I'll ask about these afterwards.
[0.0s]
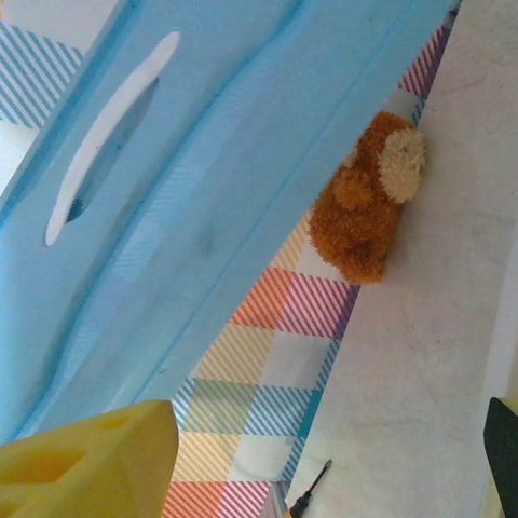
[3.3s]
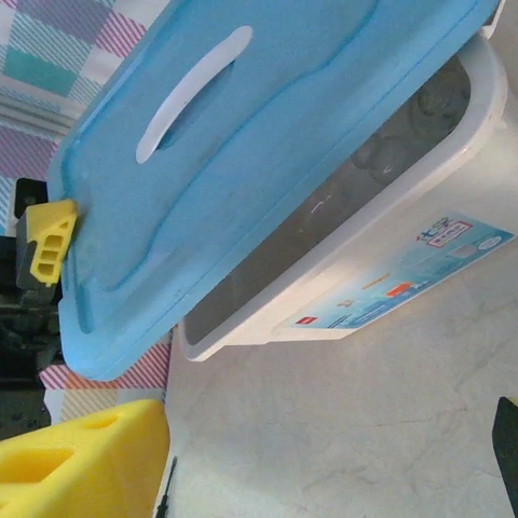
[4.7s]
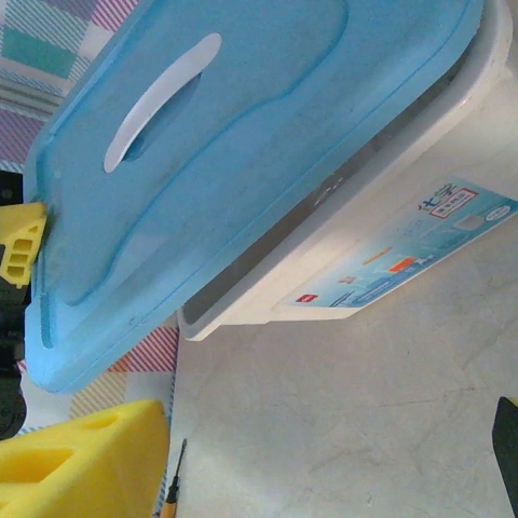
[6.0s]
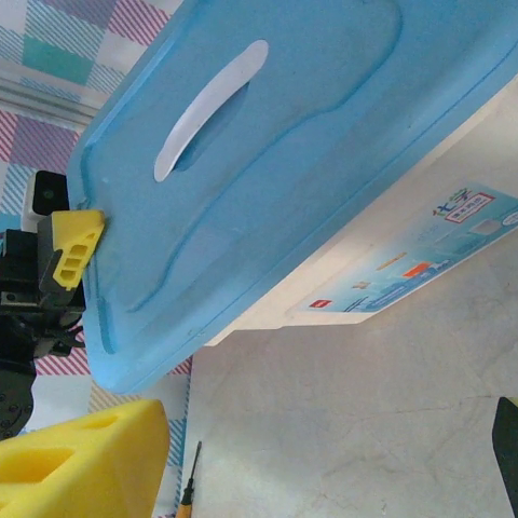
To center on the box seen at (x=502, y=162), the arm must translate right.
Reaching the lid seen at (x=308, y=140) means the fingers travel 1.0 centimetres to the left, 3.4 centimetres up and 13.8 centimetres forward.
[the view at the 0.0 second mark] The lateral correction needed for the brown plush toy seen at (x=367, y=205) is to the right.
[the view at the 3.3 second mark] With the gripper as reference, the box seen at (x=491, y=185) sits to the right.
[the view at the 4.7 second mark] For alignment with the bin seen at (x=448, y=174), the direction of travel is right.
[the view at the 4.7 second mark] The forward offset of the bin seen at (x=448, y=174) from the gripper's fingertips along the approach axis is 16.8 centimetres.
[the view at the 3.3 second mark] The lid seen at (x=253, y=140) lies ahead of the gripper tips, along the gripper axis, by 15.8 centimetres.
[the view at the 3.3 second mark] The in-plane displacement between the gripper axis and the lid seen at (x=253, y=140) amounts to 3.9 centimetres to the left and 3.1 centimetres up.
